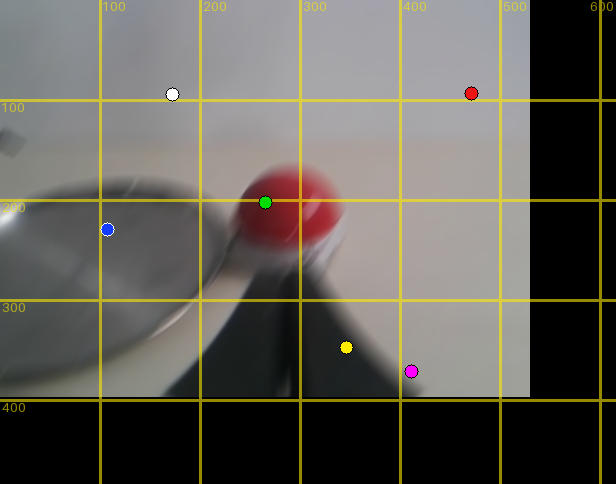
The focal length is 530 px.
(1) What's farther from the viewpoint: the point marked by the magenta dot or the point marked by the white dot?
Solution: The point marked by the white dot
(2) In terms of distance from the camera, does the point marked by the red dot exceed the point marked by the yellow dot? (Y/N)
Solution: Y
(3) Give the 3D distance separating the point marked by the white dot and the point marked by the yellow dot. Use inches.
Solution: 25.8 inches
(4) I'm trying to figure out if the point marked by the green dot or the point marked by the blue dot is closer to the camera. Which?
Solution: The point marked by the green dot
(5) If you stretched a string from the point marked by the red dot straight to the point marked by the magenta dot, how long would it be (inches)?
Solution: 16.4 inches
